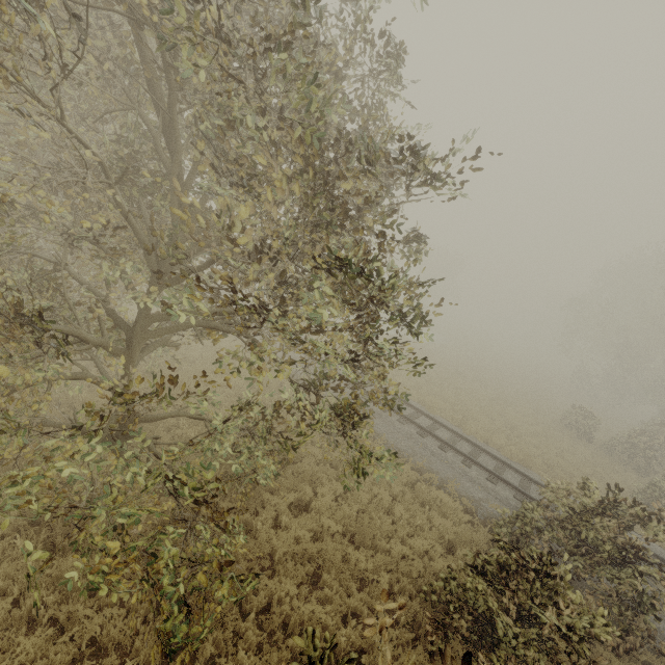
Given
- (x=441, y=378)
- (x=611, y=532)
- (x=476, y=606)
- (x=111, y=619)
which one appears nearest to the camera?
(x=111, y=619)

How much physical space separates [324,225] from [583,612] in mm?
7290

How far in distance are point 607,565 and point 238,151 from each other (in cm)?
1149

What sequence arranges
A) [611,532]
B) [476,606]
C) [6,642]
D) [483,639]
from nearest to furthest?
[6,642] < [476,606] < [483,639] < [611,532]

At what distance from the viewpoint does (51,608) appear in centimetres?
532

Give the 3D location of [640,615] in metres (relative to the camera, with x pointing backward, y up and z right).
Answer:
(-8.62, -7.34, 7.99)

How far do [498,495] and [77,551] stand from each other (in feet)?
39.7

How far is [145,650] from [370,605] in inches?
167

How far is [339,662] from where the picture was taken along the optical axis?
405 cm

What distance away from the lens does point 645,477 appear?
59.6 ft

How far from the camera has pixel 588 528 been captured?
25.4 ft

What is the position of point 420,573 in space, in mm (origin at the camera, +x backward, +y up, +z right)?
(-8398, -6076, 2218)

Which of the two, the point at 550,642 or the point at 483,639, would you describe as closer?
the point at 550,642

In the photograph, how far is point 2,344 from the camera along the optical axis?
160 inches

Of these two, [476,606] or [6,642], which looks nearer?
[6,642]

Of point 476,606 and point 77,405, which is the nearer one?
point 476,606

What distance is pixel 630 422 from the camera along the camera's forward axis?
31.6 meters

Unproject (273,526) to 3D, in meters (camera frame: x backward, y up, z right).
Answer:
(-8.27, -4.82, -1.46)

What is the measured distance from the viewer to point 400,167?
146 inches

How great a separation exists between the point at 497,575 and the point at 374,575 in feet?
8.95

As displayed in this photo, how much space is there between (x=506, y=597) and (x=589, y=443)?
66.9ft

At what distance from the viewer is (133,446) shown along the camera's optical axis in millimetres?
9055
